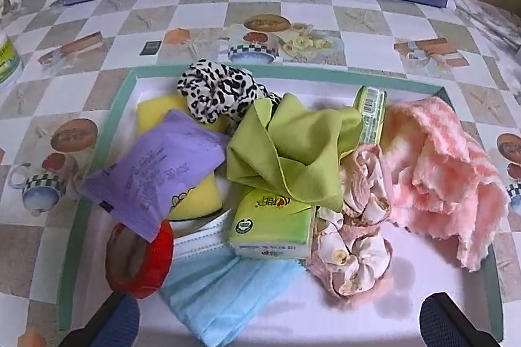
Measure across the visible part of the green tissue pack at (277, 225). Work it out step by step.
Physical size ≈ 4.8 cm
Edge pixels: (232, 220), (311, 230)
Size in pixels = sqrt((311 - 232)^2 + (230 - 220)^2) = 80 px
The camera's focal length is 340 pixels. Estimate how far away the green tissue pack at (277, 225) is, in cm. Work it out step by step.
Depth = focal length * physical size / size in pixels = 340 * 4.8 / 80 = 20.4 cm
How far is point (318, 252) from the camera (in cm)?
20.3
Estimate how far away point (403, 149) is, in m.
0.23
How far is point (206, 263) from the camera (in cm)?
20.8
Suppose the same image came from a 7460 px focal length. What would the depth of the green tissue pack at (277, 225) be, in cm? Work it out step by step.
Depth = focal length * physical size / size in pixels = 7460 * 4.8 / 80 = 447.6 cm
